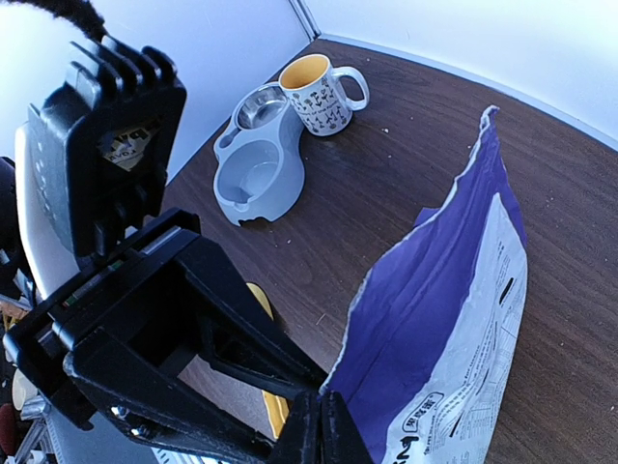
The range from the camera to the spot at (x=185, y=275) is 11.3 centimeters.
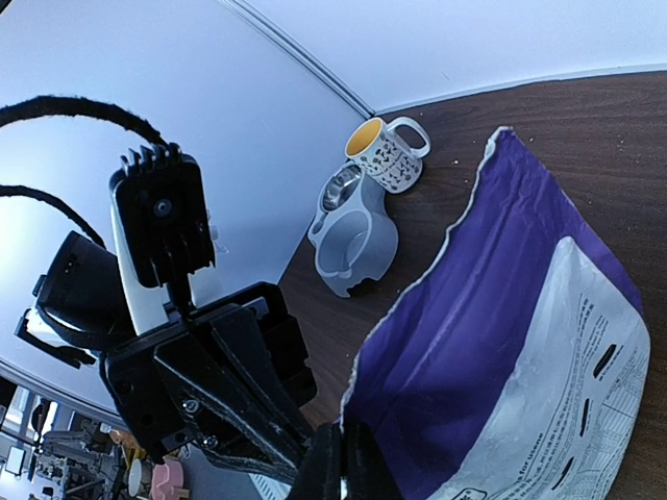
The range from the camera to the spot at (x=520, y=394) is 9.0 centimeters.
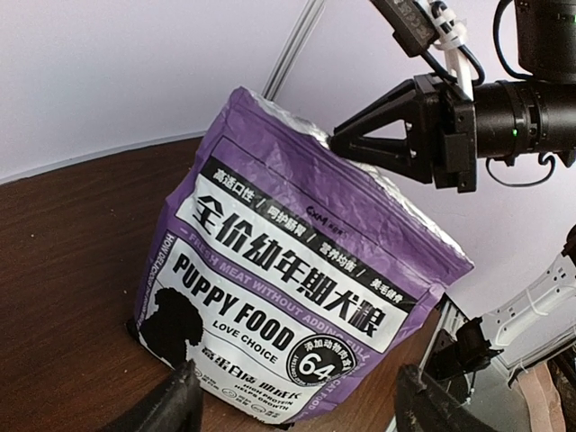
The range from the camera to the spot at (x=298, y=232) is 25.0 centimeters.
